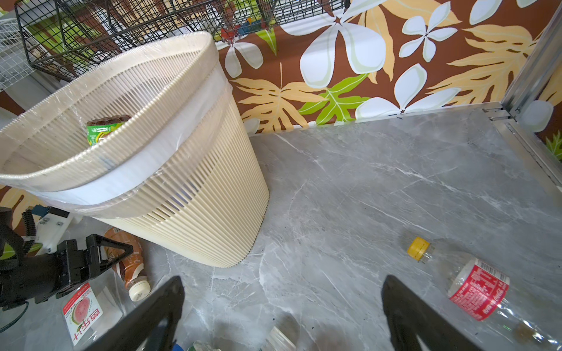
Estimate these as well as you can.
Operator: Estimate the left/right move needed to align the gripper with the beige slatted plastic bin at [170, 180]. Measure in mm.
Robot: Looks like 111 millimetres to the left.
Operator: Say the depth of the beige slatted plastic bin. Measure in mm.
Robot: I'd estimate 197 millimetres.
